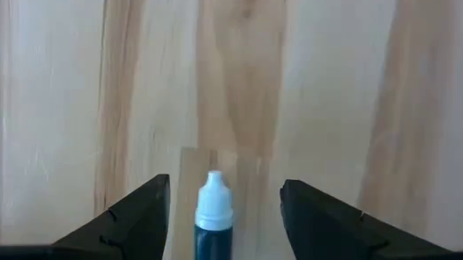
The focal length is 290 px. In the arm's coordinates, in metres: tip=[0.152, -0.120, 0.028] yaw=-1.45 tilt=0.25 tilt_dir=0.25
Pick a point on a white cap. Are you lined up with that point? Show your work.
White cap: pixel (215, 203)
Spot straight below the gripper: (223, 168)
Error right in the image ≈ -0.005 m
Error up in the image ≈ -0.014 m
Image right, in the arm's axes = (cos(yaw), sin(yaw)) = (cos(-1.45), sin(-1.45)) = (0.121, -0.993)
Image up, in the arm's axes = (-sin(yaw), cos(yaw)) = (0.993, 0.121)
Move = error right · image right + error up · image up = -0.005 · (0.121, -0.993) + (-0.014) · (0.993, 0.121) = (-0.015, 0.003) m
Goal = tip + move = (0.152, -0.120) + (-0.015, 0.003) = (0.137, -0.117) m
Distance to move = √((-0.015)² + 0.003²) = 0.015 m
Lined up (within 0.02 m)? 0.015 < 0.02, so yes
